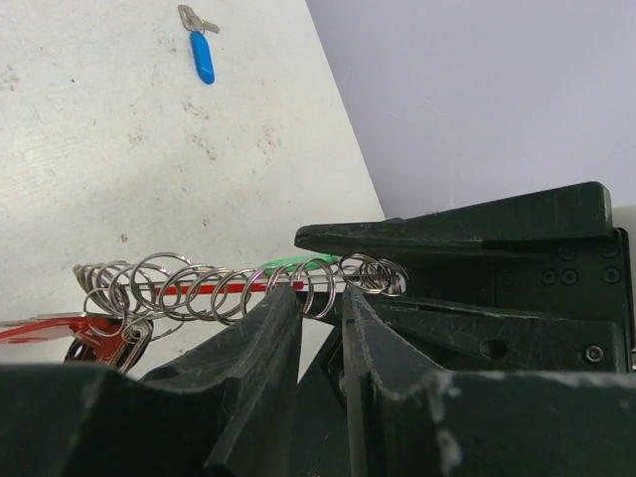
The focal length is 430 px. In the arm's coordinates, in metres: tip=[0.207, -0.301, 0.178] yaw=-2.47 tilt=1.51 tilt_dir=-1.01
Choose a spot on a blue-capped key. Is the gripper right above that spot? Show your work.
Blue-capped key: pixel (197, 25)
Spot straight below the gripper: (40, 357)
Offset right in the image ≈ 0.020 m
Offset up in the image ≈ 0.316 m
Image right, in the arm's axes = (cos(yaw), sin(yaw)) = (cos(-2.47), sin(-2.47)) = (-0.783, -0.622)
Image up, in the arm's axes = (-sin(yaw), cos(yaw)) = (0.622, -0.783)
Move = offset right * image right + offset up * image up = 0.020 * (-0.783, -0.622) + 0.316 * (0.622, -0.783) = (0.181, -0.260) m
Target = tip + move = (0.207, -0.301) + (0.181, -0.260) = (0.388, -0.561) m
Distance to move = sqrt(0.181^2 + (-0.260)^2) = 0.317 m
Lined up (within 0.02 m)? 0.317 >= 0.02, so no
